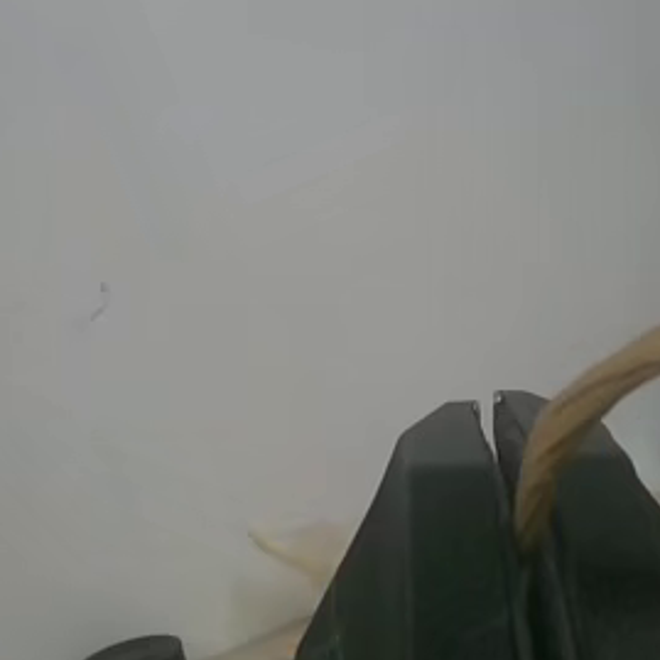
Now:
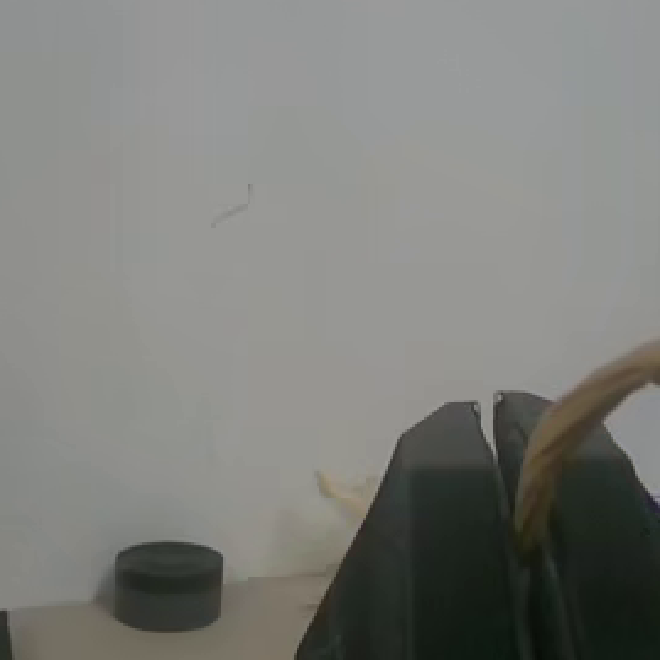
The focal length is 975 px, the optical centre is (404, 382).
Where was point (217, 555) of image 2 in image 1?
[174, 640]
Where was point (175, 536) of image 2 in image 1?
[130, 633]
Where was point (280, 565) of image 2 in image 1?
[243, 631]
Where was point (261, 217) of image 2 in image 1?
[127, 306]
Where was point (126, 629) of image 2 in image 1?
out of view
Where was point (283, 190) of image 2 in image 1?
[141, 274]
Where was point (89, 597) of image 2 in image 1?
out of view
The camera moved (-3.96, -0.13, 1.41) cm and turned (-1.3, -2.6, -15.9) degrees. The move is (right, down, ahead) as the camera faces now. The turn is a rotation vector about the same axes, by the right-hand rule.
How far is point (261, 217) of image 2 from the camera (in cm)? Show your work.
In image 1: (127, 306)
Lens distortion: small
Corrected for the turn = (127, 306) rotated by (1.3, 2.6, 15.9) degrees = (207, 219)
Disparity in x = 207 − 261 = -54 px
Pixels from centre = 207 − 404 = -197 px
Depth = (focal length × move right − pixels from centre × move ahead) / disparity = (975 × (-3.96) − (-197) × 1.41) / (-54) = (-3861 − (-277.77)) / (-54) = -3583.23 / (-54) = 66.4 cm
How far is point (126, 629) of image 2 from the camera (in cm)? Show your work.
In image 1: out of view, so can't triangulate
Depth by eye ≈ 58.9 cm
